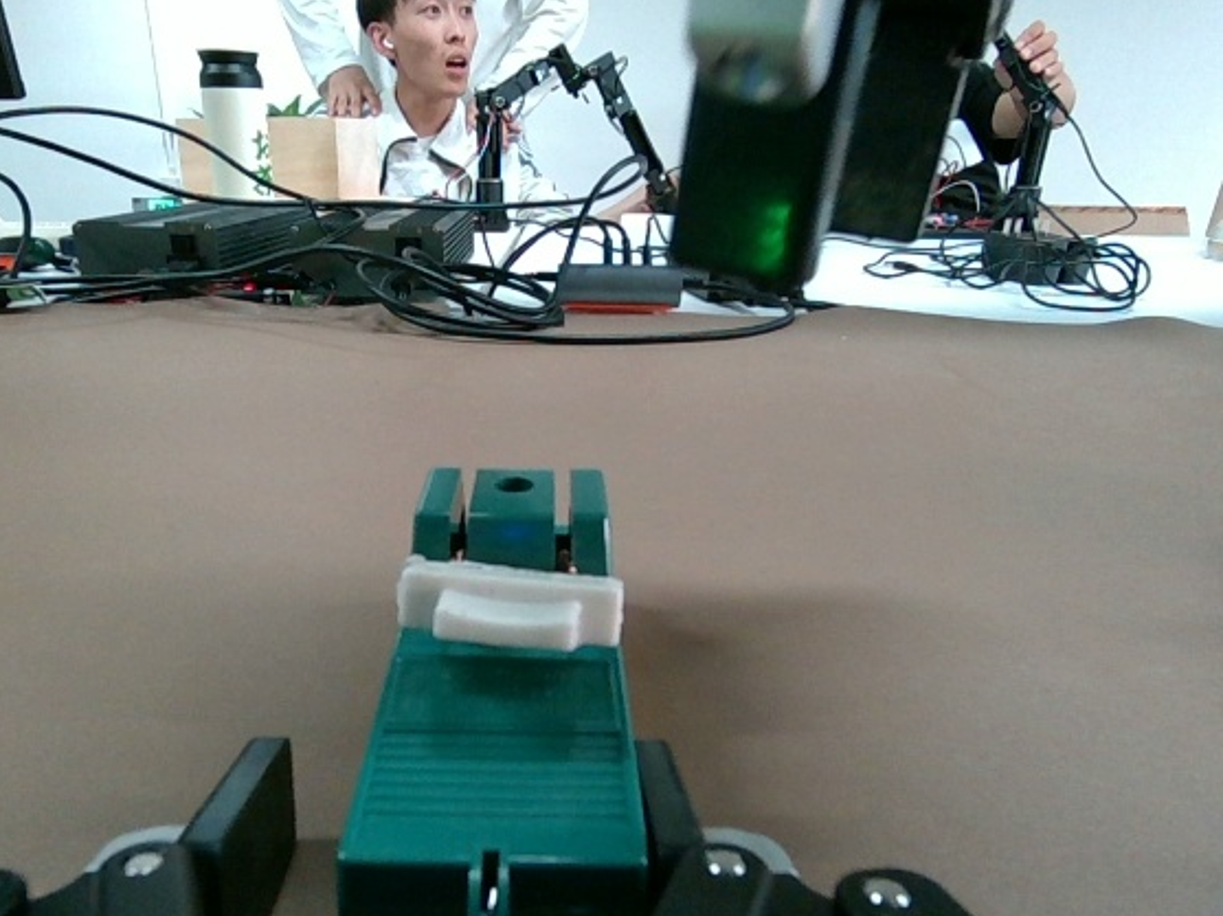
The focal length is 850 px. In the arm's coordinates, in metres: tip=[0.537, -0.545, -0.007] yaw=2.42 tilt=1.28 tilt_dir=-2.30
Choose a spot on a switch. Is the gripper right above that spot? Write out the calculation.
Switch: pixel (497, 725)
Where the gripper would land: (473, 815)
Offset right in the picture ≈ 0.006 m
Offset up in the picture ≈ -0.012 m, ignoring height (the point only appears above the landing spot because of the viewpoint)
Picture right, in the arm's axes = (cos(yaw), sin(yaw)) = (cos(2.42), sin(2.42)) = (-0.751, 0.661)
Picture up, in the arm's axes = (-sin(yaw), cos(yaw)) = (-0.661, -0.751)
Move = offset right × picture right + offset up × picture up = 0.006 × (-0.751, 0.661) + (-0.012) × (-0.661, -0.751) = (0.003, 0.013) m
New position = tip + move = (0.537, -0.545) + (0.003, 0.013) = (0.540, -0.532) m
Length of the move = √(0.003² + 0.013²) = 0.013 m
Lined up (within 0.02 m)? 0.013 < 0.02, so yes
